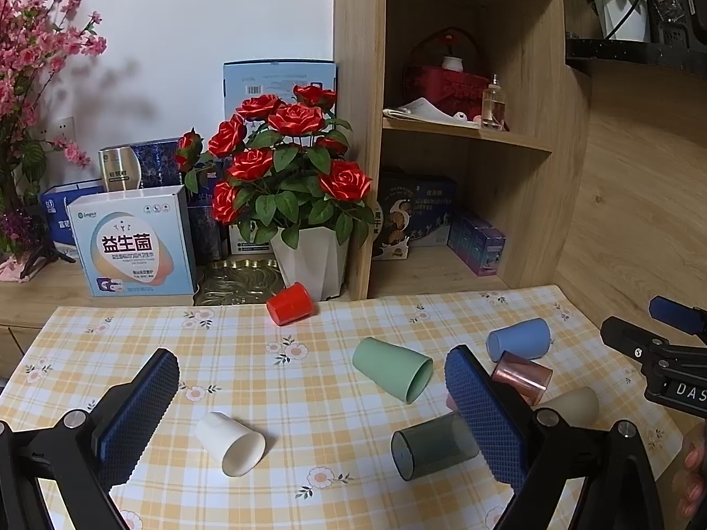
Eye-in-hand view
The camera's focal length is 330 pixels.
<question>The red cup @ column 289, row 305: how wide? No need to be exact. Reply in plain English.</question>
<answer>3 inches or so.</answer>
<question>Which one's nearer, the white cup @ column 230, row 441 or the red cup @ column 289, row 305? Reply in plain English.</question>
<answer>The white cup, by the look of it.</answer>
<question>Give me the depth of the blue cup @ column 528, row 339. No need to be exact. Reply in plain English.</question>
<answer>That's 18 inches.</answer>
